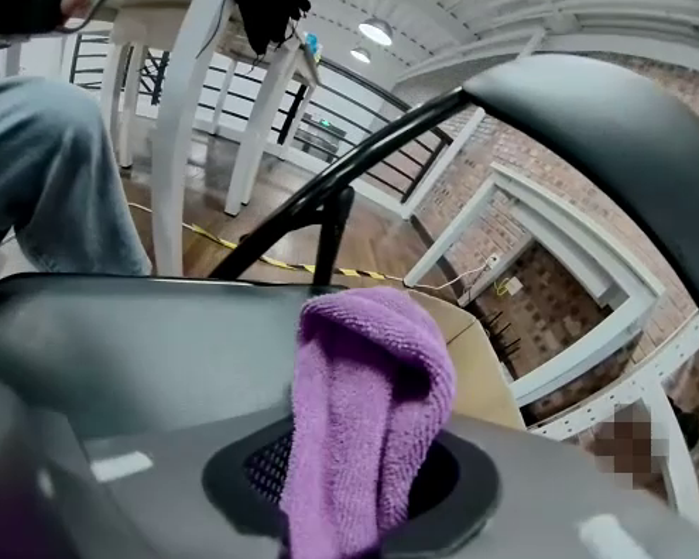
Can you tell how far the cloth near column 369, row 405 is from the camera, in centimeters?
Its depth is about 6.4 centimeters.
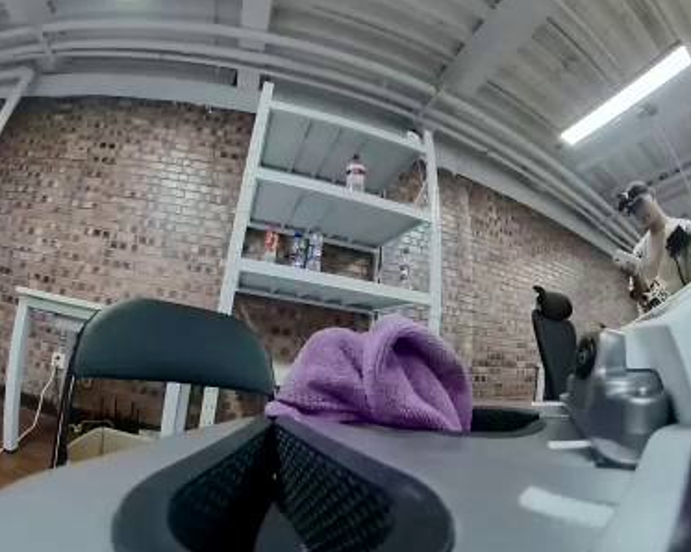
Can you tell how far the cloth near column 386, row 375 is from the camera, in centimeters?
Its depth is about 11.8 centimeters.
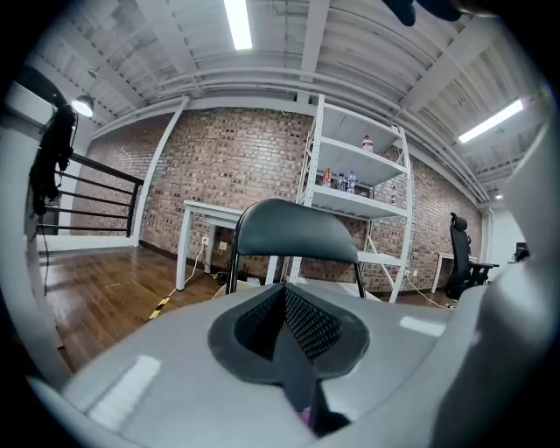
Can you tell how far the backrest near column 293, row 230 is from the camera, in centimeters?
Its depth is about 39.0 centimeters.
